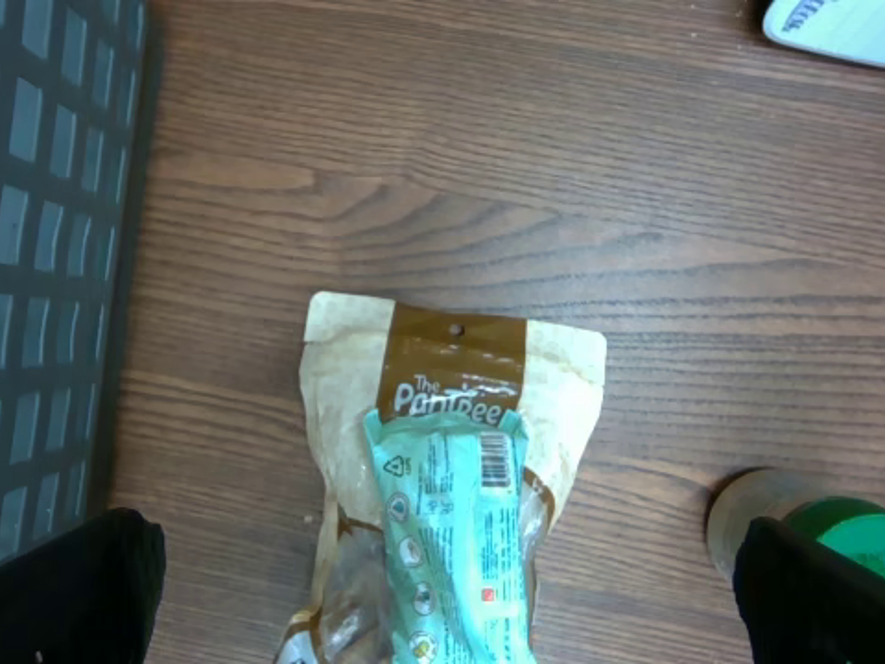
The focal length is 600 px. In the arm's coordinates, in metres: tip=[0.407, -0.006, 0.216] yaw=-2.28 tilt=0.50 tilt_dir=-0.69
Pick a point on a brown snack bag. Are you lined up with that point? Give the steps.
Brown snack bag: pixel (406, 360)
Where the gripper would land: (443, 422)
Error right in the picture ≈ -0.018 m
Error up in the picture ≈ 0.028 m
Picture right, in the arm's axes = (cos(yaw), sin(yaw)) = (cos(-2.28), sin(-2.28)) = (-0.651, -0.759)
Picture up, in the arm's axes = (-sin(yaw), cos(yaw)) = (0.759, -0.651)
Move = error right × picture right + error up × picture up = -0.018 × (-0.651, -0.759) + 0.028 × (0.759, -0.651) = (0.033, -0.005) m
New position = tip + move = (0.407, -0.006) + (0.033, -0.005) = (0.440, -0.011) m
Length of the move = √(0.033² + (-0.005)²) = 0.033 m
Lined up (within 0.02 m)? 0.033 ≥ 0.02, so no
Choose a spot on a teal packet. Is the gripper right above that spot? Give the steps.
Teal packet: pixel (447, 458)
Where the gripper would land: (443, 422)
Error right in the picture ≈ 0.001 m
Error up in the picture ≈ -0.015 m
Picture right, in the arm's axes = (cos(yaw), sin(yaw)) = (cos(-2.28), sin(-2.28)) = (-0.651, -0.759)
Picture up, in the arm's axes = (-sin(yaw), cos(yaw)) = (0.759, -0.651)
Move = error right × picture right + error up × picture up = 0.001 × (-0.651, -0.759) + (-0.015) × (0.759, -0.651) = (-0.012, 0.009) m
New position = tip + move = (0.407, -0.006) + (-0.012, 0.009) = (0.395, 0.003) m
Length of the move = √((-0.012)² + 0.009²) = 0.015 m
Lined up (within 0.02 m)? 0.015 < 0.02, so yes
